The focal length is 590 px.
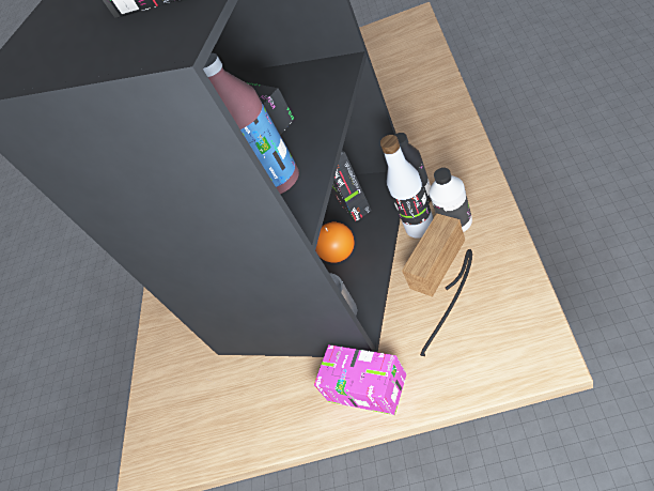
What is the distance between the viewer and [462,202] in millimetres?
1049

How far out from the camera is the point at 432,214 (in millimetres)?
1124

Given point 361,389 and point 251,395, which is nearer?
point 361,389

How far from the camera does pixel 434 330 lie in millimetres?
993

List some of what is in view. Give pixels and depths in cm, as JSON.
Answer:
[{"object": "block", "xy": [434, 255], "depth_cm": 101.8}, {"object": "bottle", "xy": [450, 197], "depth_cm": 103.3}, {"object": "box", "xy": [361, 379], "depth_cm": 91.4}]

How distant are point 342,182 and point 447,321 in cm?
32.9

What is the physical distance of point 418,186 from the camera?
103.9 centimetres

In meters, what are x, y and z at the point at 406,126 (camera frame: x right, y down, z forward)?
(0.184, -0.272, 1.337)

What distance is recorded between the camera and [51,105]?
64.7 cm

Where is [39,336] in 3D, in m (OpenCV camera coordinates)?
(-1.115, 0.354, 2.368)

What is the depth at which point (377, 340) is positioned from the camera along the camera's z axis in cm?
101.6

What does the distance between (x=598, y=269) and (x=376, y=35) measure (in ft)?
3.055

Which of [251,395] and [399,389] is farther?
[251,395]

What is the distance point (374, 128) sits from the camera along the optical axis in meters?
1.161

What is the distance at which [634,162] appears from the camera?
6.124 feet

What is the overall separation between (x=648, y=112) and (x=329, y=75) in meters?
1.475

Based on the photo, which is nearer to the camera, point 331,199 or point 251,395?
point 251,395

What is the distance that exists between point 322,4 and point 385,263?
0.467m
